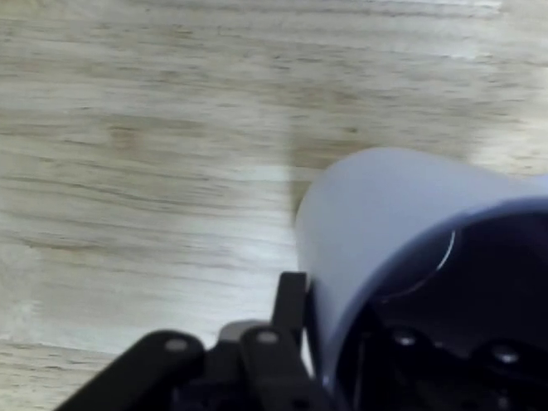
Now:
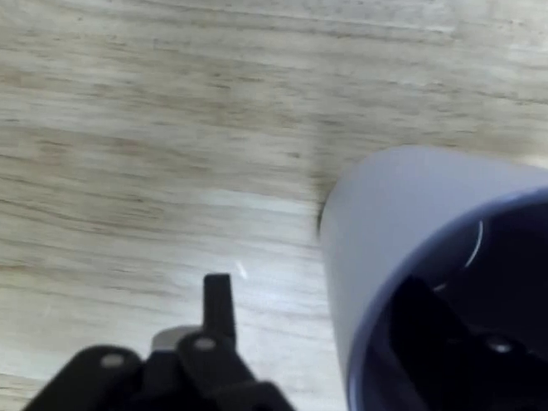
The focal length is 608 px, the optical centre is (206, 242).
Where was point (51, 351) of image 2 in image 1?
[123, 326]
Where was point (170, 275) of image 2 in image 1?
[236, 249]
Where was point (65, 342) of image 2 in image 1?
[136, 317]
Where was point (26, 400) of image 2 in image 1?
[94, 374]
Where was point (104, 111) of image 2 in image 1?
[172, 96]
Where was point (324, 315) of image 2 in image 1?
hidden
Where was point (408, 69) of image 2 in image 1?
[459, 43]
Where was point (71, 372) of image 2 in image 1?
on the gripper
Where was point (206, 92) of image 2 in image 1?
[267, 74]
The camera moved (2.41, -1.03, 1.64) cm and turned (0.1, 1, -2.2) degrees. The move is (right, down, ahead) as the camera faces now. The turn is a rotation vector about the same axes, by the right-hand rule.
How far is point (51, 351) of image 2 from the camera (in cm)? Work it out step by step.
Same point in image 1: (123, 326)
Lens distortion: small
With the camera's turn undone = (123, 326) rotated by (-0.1, -1, 2.2) degrees = (109, 324)
Disparity in x = 109 - 51 = 58 px
Pixels from centre = 109 - 206 = -97 px
Depth = (focal length · move right - pixels from centre · move ahead) / disparity = (608 · 2.41 - (-97) · 1.64) / 58 = (1465.28 - (-159.08)) / 58 = 1624.36 / 58 = 28.0 cm
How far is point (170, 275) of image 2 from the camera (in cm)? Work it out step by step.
Same point in image 1: (236, 249)
Lens distortion: small
With the camera's turn undone = (236, 249) rotated by (-0.1, -1, 2.2) degrees = (225, 251)
Disparity in x = 225 - 170 = 55 px
Pixels from centre = 225 - 206 = 19 px
Depth = (focal length · move right - pixels from centre · move ahead) / disparity = (608 · 2.41 - 19 · 1.64) / 55 = (1465.28 - 31.16) / 55 = 1434.12 / 55 = 26.1 cm
